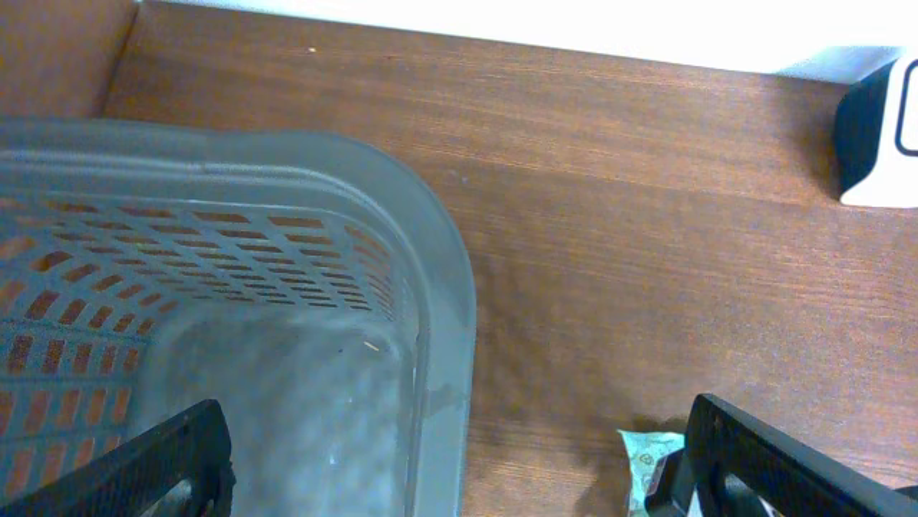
[request] fingers to the grey basket at (237, 270) how far
1: 15.6 centimetres
2: 5.2 centimetres
3: 27.1 centimetres
4: 9.0 centimetres
[reply] 3
